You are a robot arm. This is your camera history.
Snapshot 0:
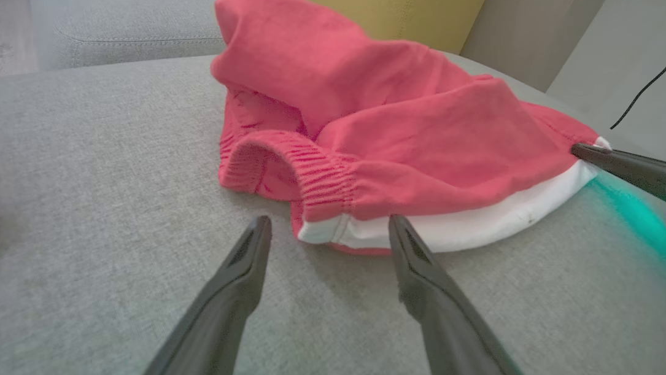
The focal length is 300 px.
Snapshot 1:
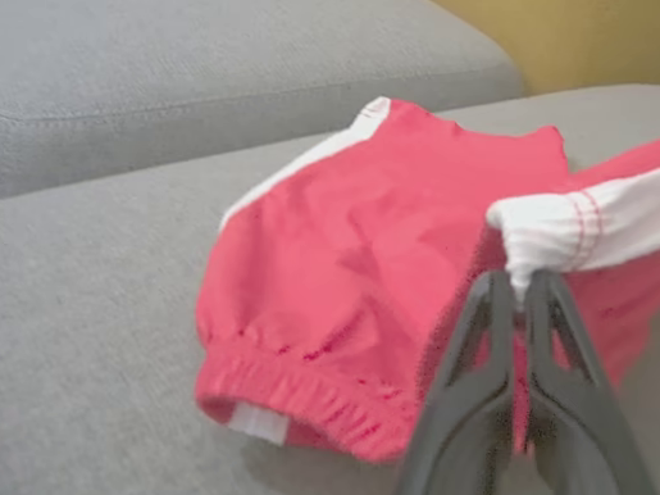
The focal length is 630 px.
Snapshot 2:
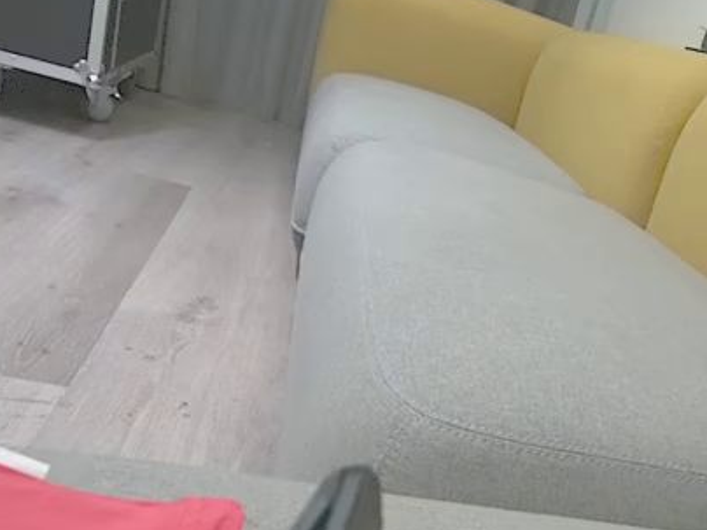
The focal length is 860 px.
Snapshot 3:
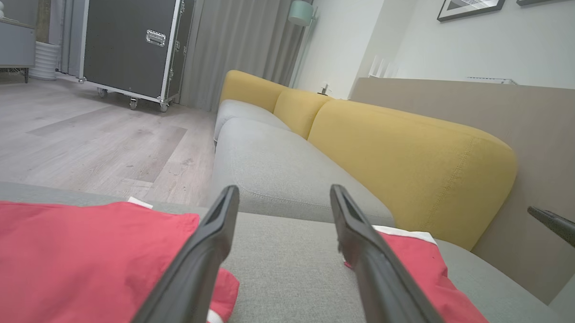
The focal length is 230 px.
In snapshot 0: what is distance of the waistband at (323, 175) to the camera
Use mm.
112

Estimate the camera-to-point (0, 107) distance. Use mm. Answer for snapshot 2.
2570

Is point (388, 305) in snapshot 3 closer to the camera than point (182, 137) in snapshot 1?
yep

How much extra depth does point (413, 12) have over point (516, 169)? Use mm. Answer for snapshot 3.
1073

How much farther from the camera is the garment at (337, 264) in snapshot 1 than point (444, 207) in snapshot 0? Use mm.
113

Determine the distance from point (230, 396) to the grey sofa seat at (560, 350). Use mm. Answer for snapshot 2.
693

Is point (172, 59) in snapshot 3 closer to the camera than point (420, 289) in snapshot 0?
nope

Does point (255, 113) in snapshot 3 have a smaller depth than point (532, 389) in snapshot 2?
nope

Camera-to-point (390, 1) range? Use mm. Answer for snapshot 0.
648

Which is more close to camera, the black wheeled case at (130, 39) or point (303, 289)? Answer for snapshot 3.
point (303, 289)

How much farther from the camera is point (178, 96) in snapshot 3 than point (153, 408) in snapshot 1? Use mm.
2879

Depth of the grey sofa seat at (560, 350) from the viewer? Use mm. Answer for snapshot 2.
654

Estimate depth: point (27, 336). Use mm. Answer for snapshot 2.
1292

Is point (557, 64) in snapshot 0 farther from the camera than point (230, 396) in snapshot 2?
nope

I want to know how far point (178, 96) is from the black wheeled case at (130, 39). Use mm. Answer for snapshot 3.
1138

